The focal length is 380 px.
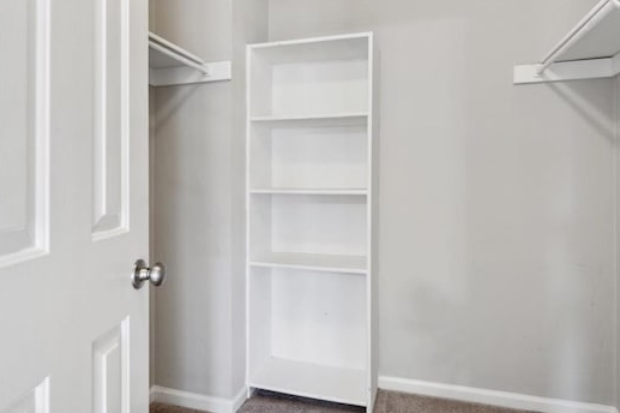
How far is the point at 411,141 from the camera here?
199 centimetres

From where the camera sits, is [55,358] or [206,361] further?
[206,361]

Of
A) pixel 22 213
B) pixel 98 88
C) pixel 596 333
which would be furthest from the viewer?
pixel 596 333

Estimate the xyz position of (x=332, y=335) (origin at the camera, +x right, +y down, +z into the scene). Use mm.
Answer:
(131, 724, 2186)

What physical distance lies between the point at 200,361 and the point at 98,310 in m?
1.32

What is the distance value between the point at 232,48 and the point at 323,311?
1477 millimetres

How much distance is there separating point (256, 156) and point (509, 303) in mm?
1498

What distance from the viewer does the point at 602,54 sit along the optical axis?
162 cm

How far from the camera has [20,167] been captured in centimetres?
60

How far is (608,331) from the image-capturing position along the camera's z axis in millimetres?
1784

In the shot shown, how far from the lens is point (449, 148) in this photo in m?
1.94

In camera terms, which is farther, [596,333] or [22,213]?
[596,333]

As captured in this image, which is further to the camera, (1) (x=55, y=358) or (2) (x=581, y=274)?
(2) (x=581, y=274)

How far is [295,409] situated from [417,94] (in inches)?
67.9

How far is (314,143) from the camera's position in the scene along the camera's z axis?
7.08ft

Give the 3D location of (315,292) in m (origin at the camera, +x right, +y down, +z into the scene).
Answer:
(0.04, 0.49, 2.20)

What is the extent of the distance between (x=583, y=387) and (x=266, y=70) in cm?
227

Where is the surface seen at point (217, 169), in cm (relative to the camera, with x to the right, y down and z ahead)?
(-45, -18, 188)

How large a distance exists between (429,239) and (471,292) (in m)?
0.34

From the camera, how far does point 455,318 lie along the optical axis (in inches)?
78.2

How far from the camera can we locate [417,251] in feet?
6.63

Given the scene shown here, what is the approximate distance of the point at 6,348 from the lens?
578 mm

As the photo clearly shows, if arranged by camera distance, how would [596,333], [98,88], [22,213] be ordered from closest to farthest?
[22,213]
[98,88]
[596,333]
